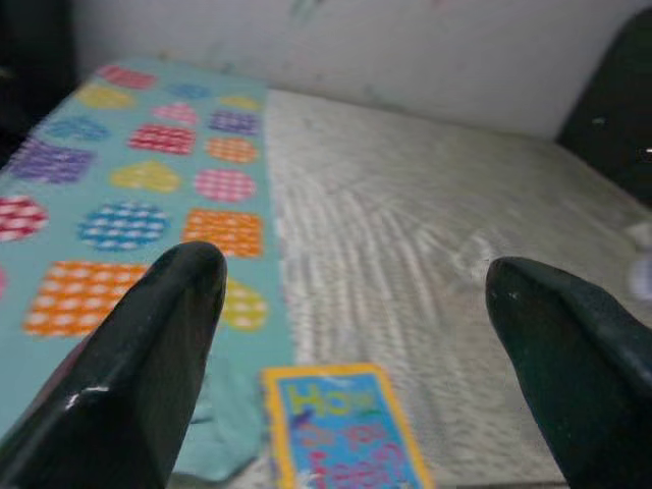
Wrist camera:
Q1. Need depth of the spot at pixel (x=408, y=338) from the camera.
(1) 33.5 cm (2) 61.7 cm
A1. 2

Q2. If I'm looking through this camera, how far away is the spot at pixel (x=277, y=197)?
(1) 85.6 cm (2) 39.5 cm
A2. 1

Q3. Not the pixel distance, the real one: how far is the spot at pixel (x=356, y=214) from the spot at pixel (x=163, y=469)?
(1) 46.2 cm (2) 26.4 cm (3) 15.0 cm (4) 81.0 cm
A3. 4

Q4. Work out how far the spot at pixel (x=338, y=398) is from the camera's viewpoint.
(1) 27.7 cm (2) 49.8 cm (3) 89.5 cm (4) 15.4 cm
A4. 2

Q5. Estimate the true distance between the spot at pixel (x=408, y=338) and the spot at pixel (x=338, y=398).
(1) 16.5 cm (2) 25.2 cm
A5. 1

